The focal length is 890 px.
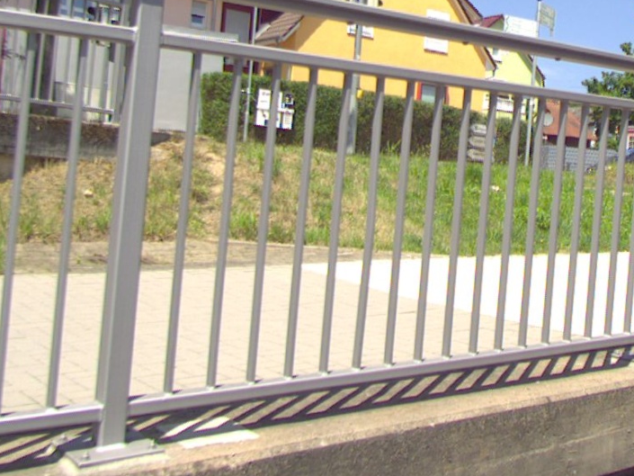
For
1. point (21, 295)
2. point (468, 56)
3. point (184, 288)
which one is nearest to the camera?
point (21, 295)

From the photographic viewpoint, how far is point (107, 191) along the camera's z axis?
26.3 ft

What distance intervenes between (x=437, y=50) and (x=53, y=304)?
31.9 m

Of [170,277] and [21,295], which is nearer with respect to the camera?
[21,295]

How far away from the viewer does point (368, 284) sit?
6060mm

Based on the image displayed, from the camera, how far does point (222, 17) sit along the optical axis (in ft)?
114

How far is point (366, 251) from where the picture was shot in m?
7.73

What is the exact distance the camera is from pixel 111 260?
6993mm

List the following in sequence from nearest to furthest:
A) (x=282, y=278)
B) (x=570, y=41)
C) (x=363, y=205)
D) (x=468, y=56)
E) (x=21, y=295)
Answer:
(x=570, y=41), (x=21, y=295), (x=282, y=278), (x=363, y=205), (x=468, y=56)

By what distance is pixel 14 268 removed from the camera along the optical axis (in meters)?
6.02

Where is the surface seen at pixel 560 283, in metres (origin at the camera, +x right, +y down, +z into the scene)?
(1.75, 0.32, 6.27)

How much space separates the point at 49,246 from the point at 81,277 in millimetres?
1489

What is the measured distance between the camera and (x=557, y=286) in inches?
245

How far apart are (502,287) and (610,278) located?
1.07m

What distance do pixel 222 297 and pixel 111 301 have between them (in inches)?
25.1

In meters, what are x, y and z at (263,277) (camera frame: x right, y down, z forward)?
(-0.35, 0.25, 6.21)

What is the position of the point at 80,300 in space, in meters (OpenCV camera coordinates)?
(-1.25, 0.31, 5.05)

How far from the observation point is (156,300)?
206 inches

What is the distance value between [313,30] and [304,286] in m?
28.1

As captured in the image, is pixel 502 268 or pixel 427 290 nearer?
pixel 427 290

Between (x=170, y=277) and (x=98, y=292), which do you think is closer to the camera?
(x=98, y=292)

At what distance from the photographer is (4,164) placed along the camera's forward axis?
25.6 ft

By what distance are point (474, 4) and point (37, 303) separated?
3466 centimetres
